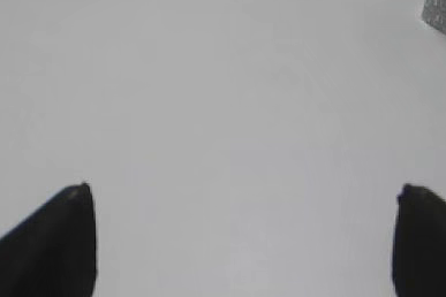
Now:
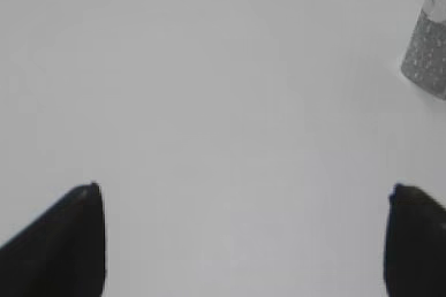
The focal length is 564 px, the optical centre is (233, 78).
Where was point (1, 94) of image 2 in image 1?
[31, 42]
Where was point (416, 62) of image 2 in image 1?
[437, 2]
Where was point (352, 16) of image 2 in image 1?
out of view
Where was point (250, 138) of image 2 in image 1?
[272, 78]
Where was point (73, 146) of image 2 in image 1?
[98, 86]
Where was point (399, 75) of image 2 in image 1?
[419, 22]
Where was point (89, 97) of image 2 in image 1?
[115, 44]
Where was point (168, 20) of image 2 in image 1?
out of view
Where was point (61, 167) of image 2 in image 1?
[86, 103]
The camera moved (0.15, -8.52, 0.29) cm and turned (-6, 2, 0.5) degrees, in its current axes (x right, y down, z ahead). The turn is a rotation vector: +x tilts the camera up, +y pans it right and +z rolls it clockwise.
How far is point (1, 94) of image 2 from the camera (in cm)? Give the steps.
Same point in image 1: (31, 42)
Lens distortion: small
Without the rotation = (31, 42) rotated by (6, -2, -0.5) degrees = (5, -17)
Disparity in y = -17 - 94 = -111 px
Pixels from centre = -17 - 78 = -95 px
Depth = (focal length * move down - pixels from centre * move ahead) / disparity = (564 * (-8.52) - (-95) * 0.29) / (-111) = (-4805.28 - (-27.55)) / (-111) = -4777.73 / (-111) = 43.0 cm
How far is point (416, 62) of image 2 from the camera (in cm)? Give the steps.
Same point in image 1: (437, 2)
Lens distortion: small
Without the rotation = (437, 2) rotated by (6, -2, -0.5) degrees = (418, -60)
Disparity in y = -60 - 62 = -122 px
Pixels from centre = -60 - 78 = -138 px
Depth = (focal length * move down - pixels from centre * move ahead) / disparity = (564 * (-8.52) - (-138) * 0.29) / (-122) = (-4805.28 - (-40.02)) / (-122) = -4765.26 / (-122) = 39.1 cm
